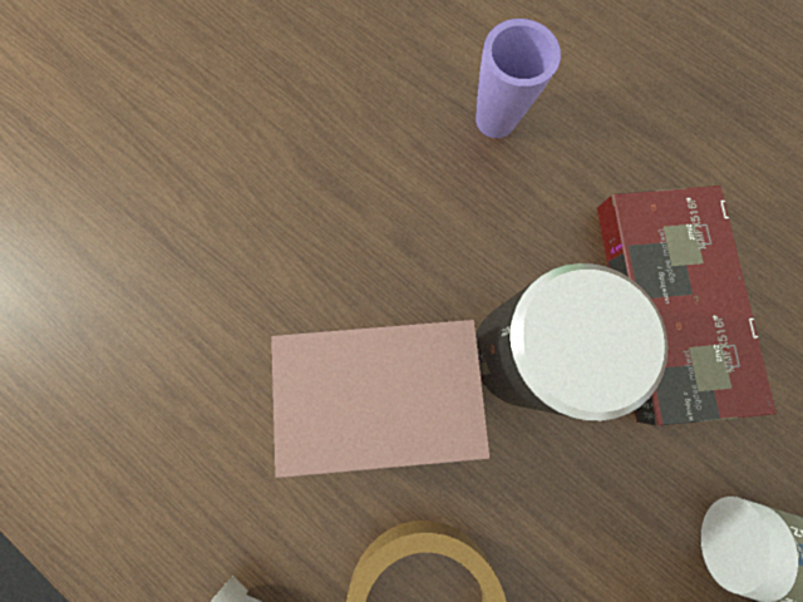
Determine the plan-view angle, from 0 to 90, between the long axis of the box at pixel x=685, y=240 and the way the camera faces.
10 deg
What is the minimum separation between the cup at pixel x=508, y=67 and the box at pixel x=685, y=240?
8.4cm
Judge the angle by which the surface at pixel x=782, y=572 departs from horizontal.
9 deg
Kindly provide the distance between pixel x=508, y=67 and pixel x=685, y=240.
17.3cm
